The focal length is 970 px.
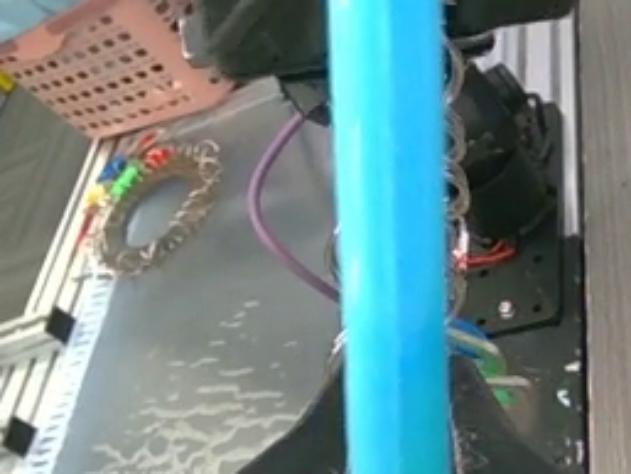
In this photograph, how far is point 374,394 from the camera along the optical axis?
67mm

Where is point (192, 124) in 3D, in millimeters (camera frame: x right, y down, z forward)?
(-126, -118, 1033)

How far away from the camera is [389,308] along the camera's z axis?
0.065 meters

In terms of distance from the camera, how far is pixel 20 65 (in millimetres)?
1030

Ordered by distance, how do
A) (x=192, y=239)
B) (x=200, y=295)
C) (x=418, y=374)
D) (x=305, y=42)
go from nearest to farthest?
(x=418, y=374) → (x=305, y=42) → (x=200, y=295) → (x=192, y=239)

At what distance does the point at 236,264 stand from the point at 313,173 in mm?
104

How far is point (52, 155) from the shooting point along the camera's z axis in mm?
3221

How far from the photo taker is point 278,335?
75.1 cm

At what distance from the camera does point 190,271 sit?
0.871 metres

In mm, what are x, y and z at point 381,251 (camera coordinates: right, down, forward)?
(5, 1, 64)

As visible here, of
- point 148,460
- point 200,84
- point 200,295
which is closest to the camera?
point 148,460

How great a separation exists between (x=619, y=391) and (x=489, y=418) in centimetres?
46.9

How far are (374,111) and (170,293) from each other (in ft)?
2.683

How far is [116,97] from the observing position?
40.98 inches

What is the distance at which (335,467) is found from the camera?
95mm

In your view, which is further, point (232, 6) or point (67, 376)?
point (67, 376)

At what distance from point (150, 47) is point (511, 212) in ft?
1.530

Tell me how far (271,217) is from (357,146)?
0.788 m

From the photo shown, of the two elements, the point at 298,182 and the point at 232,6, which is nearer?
the point at 232,6

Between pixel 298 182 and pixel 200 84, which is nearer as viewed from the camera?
pixel 298 182

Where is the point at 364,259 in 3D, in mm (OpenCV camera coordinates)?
(3, 1, 65)

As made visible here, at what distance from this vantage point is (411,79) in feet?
0.204

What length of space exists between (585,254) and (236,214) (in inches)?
14.12
